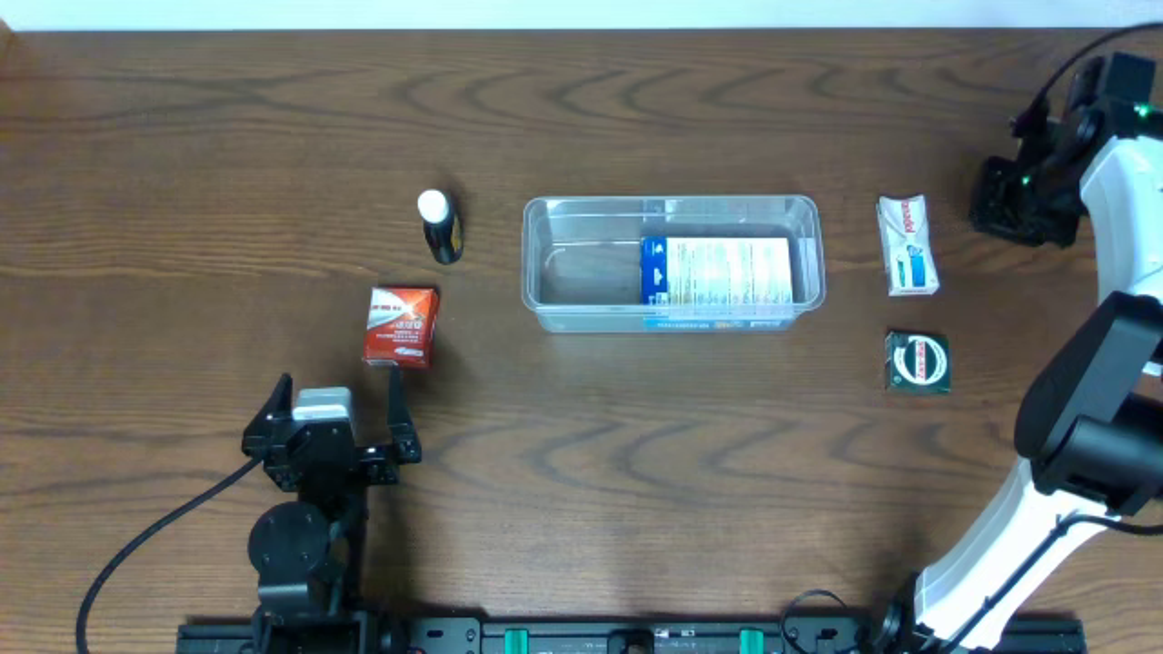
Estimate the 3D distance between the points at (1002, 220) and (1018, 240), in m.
0.04
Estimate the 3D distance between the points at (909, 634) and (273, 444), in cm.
54.9
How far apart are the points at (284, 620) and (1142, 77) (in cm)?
81.3
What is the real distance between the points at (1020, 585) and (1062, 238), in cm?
36.0
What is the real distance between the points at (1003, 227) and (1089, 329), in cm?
31.7
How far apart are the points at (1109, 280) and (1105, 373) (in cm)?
9.3
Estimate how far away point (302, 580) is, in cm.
57.3
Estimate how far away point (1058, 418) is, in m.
0.52
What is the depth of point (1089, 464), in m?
0.52
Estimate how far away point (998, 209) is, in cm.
79.7
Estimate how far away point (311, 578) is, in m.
0.58
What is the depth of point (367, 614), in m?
0.65
